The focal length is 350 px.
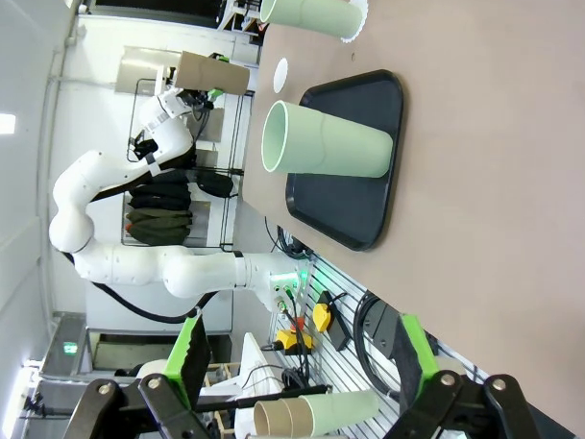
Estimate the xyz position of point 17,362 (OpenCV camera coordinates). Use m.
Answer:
(-2.840, 1.462, 2.573)

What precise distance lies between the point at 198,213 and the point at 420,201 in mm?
4141

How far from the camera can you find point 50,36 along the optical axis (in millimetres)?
2806

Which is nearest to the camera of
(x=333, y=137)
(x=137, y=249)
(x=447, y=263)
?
(x=447, y=263)

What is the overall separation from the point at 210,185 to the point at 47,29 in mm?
2724

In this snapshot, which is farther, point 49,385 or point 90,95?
point 90,95

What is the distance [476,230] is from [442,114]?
0.466 feet

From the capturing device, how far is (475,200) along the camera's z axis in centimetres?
32.4

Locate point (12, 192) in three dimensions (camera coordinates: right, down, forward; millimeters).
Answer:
(-2778, -283, 2673)

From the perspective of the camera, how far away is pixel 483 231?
1.025 ft

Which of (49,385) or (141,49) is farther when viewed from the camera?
(141,49)

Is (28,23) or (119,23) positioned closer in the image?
(28,23)

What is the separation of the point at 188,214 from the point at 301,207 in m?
3.527

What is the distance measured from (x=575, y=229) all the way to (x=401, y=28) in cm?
36.2

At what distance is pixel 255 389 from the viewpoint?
1.093 m

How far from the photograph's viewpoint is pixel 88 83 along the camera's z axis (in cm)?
349.7

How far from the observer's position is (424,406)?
84mm

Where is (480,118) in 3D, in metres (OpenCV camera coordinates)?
(0.196, -0.106, 0.317)

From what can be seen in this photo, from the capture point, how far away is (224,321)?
4016 millimetres

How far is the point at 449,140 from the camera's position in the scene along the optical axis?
36.0 cm

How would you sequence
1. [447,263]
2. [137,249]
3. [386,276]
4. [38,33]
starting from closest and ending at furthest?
[447,263] < [386,276] < [137,249] < [38,33]

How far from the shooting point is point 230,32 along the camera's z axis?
3.907 meters

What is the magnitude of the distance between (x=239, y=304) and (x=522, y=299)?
150.20 inches
